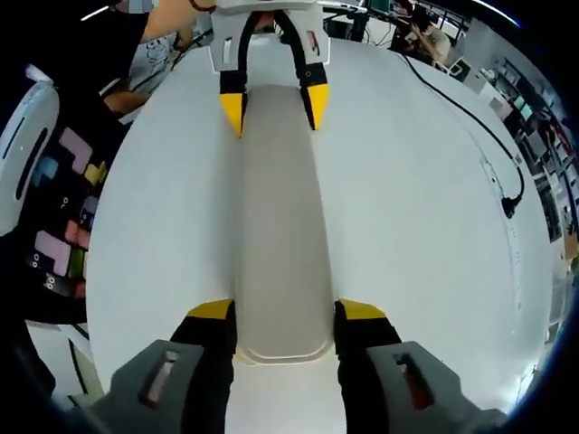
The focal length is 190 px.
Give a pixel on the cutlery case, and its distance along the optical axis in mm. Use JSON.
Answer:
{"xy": [279, 227], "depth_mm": 107}

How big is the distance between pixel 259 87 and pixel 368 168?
0.135 m

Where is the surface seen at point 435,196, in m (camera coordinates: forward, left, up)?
(0.153, -0.153, 0.020)

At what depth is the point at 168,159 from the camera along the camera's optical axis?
168 mm

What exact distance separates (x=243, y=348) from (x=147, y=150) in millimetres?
229

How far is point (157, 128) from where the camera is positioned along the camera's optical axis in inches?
7.47

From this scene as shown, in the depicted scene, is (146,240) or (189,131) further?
(189,131)

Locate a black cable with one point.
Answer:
(475,119)

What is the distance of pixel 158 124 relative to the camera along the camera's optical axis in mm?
193

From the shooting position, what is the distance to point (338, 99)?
0.668 ft

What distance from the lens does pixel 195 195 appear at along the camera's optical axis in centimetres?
15.1

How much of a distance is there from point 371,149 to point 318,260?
0.134 metres

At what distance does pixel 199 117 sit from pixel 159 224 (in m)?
0.139

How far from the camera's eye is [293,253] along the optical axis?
10.2 cm

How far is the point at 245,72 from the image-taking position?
126mm

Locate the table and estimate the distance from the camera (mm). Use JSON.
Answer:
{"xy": [424, 208], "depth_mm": 148}

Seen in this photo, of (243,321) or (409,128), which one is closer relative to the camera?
(243,321)

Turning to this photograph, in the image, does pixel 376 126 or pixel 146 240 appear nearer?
pixel 146 240

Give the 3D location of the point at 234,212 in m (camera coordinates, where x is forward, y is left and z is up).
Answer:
(0.145, 0.041, 0.003)

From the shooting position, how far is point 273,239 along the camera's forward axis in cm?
10.5
